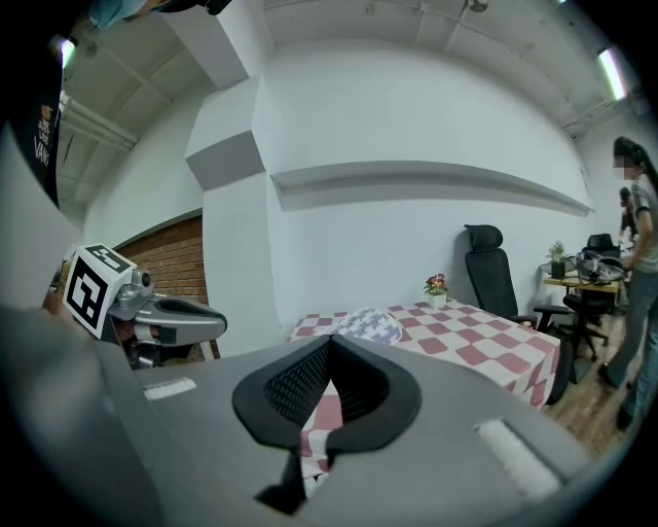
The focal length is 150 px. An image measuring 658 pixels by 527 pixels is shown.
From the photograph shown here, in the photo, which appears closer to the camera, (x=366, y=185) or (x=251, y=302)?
(x=251, y=302)

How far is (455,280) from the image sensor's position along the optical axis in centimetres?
79.0

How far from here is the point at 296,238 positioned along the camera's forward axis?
83.4 cm

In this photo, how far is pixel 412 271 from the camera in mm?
804

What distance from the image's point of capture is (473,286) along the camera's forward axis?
1.972 ft

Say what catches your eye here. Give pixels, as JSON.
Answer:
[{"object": "towel", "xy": [370, 324]}]

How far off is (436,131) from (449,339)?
1.03 m

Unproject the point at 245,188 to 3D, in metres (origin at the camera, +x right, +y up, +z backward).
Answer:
(-0.422, 0.344, -0.659)

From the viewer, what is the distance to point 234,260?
2.171 feet

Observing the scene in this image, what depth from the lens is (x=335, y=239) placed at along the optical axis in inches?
32.42

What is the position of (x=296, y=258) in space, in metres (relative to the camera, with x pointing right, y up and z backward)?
(-0.194, 0.005, -0.834)

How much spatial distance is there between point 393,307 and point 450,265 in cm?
45.0

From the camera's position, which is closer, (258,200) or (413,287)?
(258,200)

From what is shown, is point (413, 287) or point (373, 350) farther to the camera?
point (413, 287)

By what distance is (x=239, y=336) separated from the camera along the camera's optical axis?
662mm

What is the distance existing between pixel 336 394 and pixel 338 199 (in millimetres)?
829

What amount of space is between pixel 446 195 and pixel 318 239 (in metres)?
0.83

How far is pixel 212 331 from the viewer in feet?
0.45
